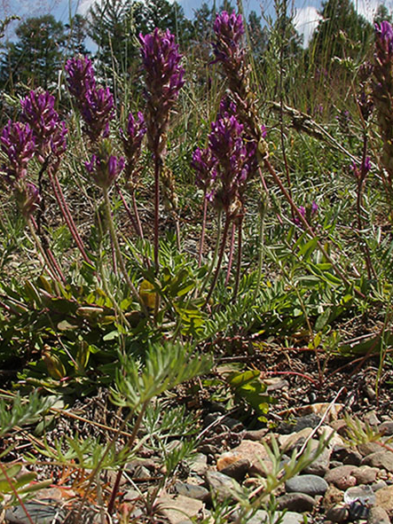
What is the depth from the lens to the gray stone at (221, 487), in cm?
41.9
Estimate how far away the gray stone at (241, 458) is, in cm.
44.5
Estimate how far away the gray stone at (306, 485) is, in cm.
41.4
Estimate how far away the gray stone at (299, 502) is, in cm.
40.3
